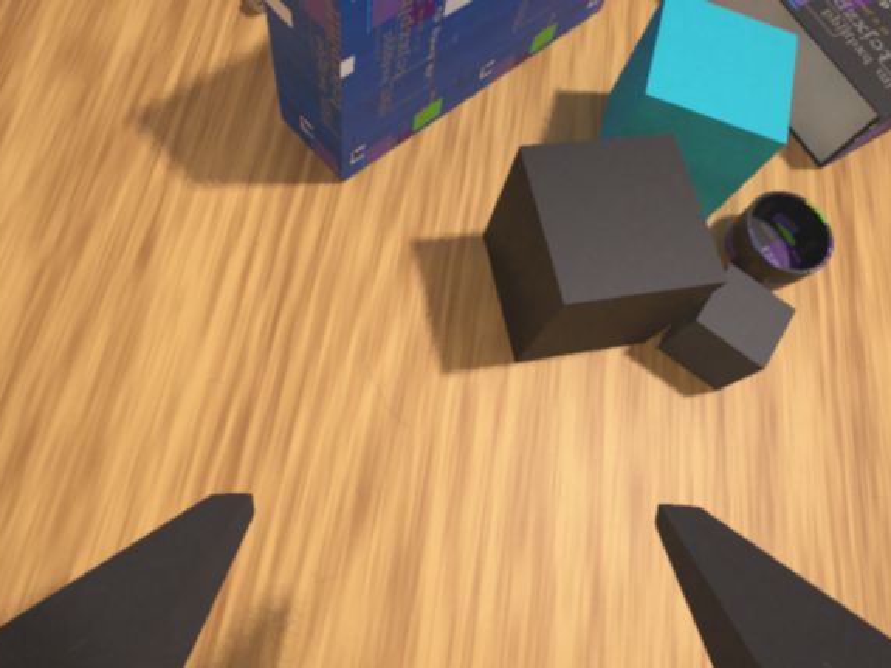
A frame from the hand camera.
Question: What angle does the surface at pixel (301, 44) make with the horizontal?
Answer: 90°

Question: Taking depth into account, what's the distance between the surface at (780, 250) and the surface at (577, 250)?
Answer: 13 cm

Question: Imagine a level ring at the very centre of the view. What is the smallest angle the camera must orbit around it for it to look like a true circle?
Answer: 23°

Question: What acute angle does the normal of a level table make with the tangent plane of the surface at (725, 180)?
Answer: 0°

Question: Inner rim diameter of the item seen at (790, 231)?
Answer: 4 cm

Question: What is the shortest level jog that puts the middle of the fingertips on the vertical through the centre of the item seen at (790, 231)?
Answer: 20 cm

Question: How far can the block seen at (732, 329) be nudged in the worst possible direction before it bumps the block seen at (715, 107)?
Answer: 4 cm

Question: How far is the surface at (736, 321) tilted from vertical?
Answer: 90°

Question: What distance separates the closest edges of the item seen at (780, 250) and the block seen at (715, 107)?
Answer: 1 cm

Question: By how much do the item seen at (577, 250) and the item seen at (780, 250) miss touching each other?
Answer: 5 cm

